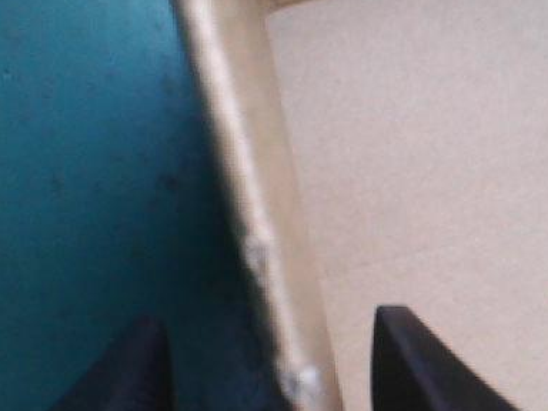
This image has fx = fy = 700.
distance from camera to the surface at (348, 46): 177 mm
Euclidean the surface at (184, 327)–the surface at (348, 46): 86 mm
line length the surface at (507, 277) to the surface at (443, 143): 40 mm
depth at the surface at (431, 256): 187 mm
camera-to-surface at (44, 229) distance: 185 mm
